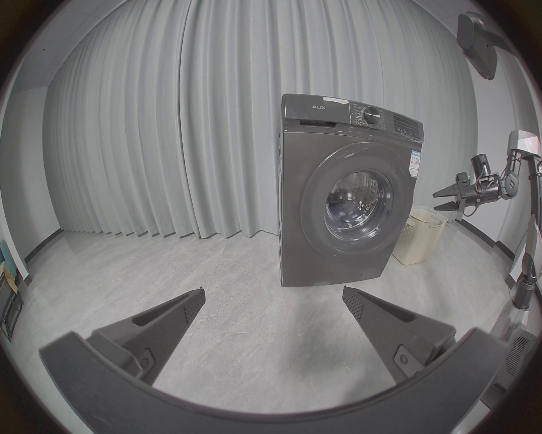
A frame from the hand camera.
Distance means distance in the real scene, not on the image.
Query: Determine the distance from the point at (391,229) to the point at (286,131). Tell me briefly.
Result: ~623 millimeters
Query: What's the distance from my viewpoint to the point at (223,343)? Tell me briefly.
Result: Depth: 460 millimeters.
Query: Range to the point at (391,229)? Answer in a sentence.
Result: The point at (391,229) sits about 560 millimeters away.
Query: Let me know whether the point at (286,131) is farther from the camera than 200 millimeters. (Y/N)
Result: Y
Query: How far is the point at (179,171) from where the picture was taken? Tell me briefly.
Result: Maybe 970 millimeters.
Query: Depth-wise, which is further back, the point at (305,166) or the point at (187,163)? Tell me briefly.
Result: The point at (187,163), I'd say.
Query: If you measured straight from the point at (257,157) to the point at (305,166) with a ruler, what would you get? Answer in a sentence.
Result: It's about 585 millimeters.
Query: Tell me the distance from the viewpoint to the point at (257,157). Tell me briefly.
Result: 956 millimeters.
